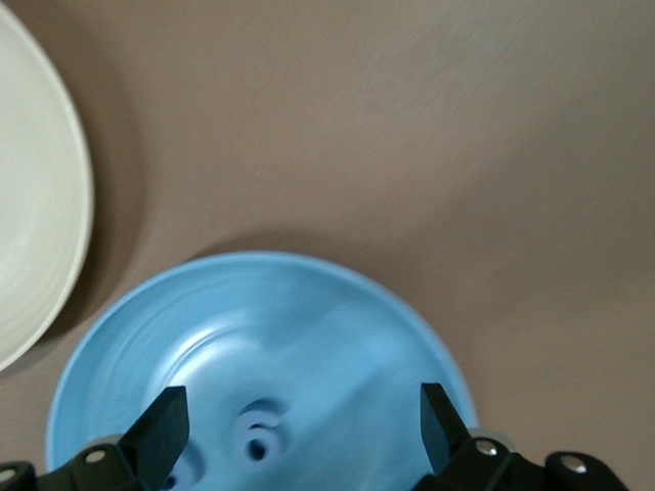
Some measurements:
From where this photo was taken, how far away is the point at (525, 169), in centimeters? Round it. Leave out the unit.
19

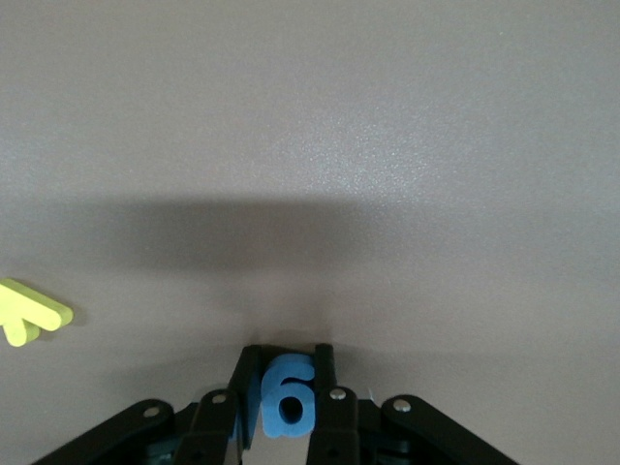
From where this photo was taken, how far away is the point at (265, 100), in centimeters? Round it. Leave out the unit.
15

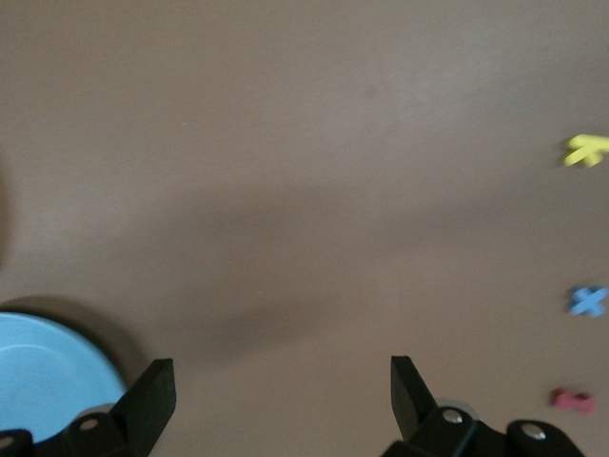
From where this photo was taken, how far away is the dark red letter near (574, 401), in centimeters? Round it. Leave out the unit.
32

